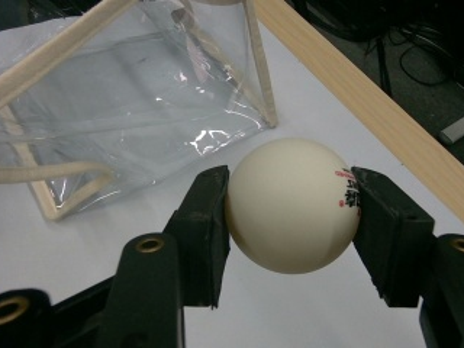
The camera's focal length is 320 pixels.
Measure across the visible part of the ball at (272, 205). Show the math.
True span ≈ 3.7 cm
Opposite edges: (226, 205), (358, 205)
Apparent span = 358 - 226 = 132 px
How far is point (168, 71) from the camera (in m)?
0.393
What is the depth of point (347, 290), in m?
0.287
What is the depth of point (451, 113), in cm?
138.2
